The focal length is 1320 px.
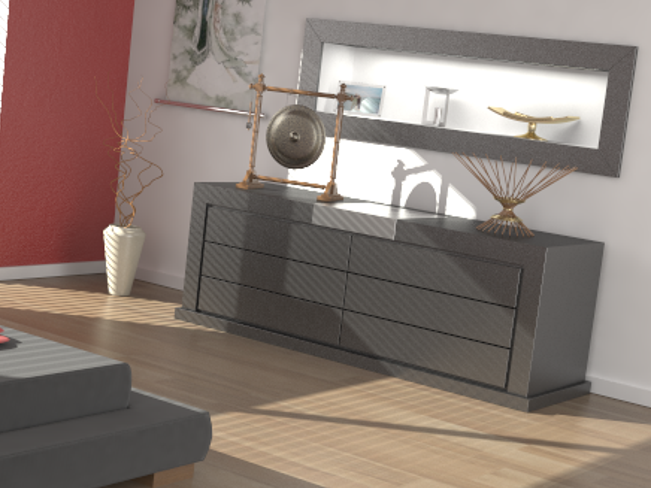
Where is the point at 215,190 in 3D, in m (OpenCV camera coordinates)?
(-0.47, -0.23, 5.66)

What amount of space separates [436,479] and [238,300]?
1.94m

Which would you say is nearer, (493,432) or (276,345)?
(493,432)

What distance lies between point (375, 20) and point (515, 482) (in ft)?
8.43

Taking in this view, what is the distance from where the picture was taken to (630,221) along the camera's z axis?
16.9 feet

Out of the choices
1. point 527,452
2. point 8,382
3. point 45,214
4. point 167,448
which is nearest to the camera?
point 8,382

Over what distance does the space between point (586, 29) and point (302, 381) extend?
70.5 inches

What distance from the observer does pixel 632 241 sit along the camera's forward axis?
5156 millimetres

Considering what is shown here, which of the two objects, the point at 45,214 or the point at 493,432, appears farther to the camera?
the point at 45,214

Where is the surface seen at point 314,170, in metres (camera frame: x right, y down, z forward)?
(-0.05, -0.33, 6.05)

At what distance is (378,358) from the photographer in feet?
17.1

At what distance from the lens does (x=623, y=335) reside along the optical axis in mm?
5190

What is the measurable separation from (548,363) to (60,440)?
228 cm

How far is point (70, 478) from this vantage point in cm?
320

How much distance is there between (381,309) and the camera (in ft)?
17.0

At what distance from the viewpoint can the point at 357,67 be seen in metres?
6.19

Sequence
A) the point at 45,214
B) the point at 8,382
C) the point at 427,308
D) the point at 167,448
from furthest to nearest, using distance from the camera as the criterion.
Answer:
the point at 45,214, the point at 427,308, the point at 167,448, the point at 8,382

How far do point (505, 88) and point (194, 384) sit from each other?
6.60 feet

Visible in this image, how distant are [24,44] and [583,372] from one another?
9.68ft

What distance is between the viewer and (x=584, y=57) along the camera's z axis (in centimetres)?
523

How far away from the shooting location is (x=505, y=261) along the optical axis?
488 cm

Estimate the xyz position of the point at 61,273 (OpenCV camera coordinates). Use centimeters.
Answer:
(-130, 15, 654)
